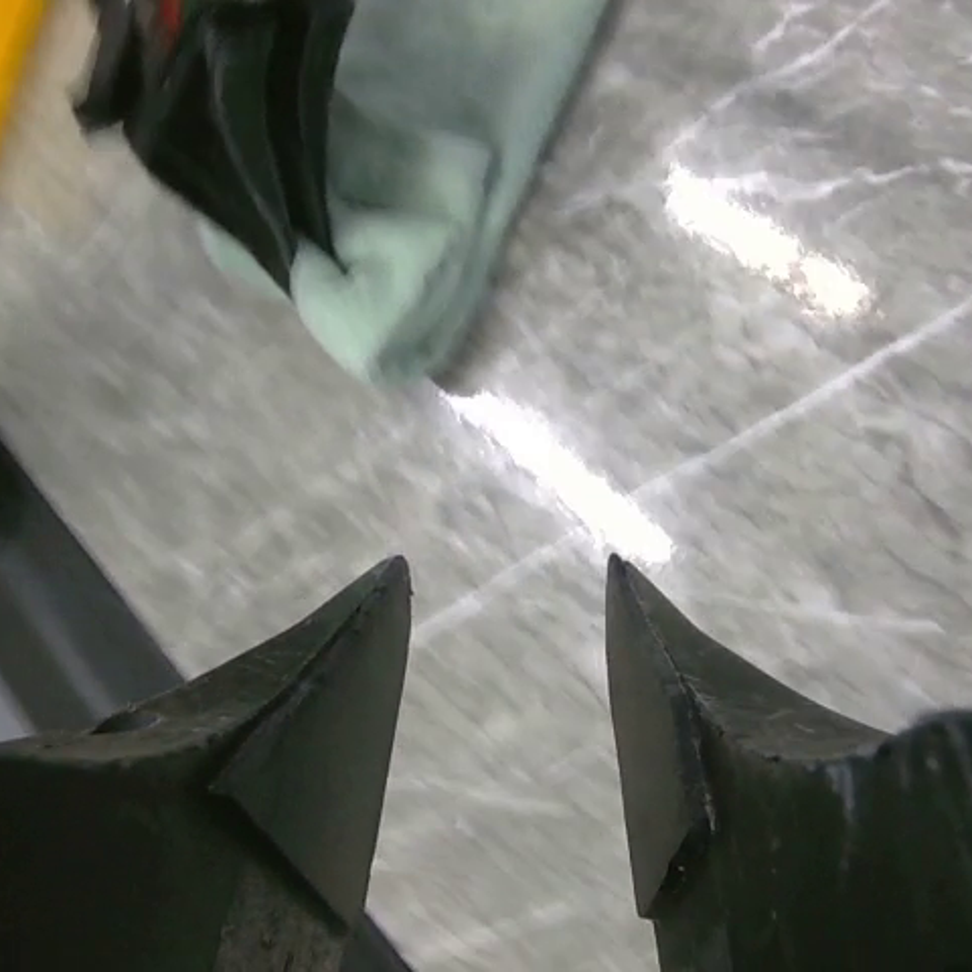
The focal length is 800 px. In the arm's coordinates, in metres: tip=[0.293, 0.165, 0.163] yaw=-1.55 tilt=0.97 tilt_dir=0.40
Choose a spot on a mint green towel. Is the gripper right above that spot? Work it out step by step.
Mint green towel: at (450, 86)
Where the gripper would land: (724, 534)
Error right in the image ≈ -0.115 m
Error up in the image ≈ 0.184 m
Image right, in the arm's axes = (cos(yaw), sin(yaw)) = (cos(-1.55), sin(-1.55)) = (0.021, -1.000)
Image up, in the arm's axes = (-sin(yaw), cos(yaw)) = (1.000, 0.021)
Move = error right × image right + error up × image up = -0.115 × (0.021, -1.000) + 0.184 × (1.000, 0.021) = (0.182, 0.119) m
New position = tip + move = (0.293, 0.165) + (0.182, 0.119) = (0.475, 0.284) m
Distance to move = √(0.182² + 0.119²) = 0.217 m
Lined up (within 0.02 m)? 0.217 ≥ 0.02, so no
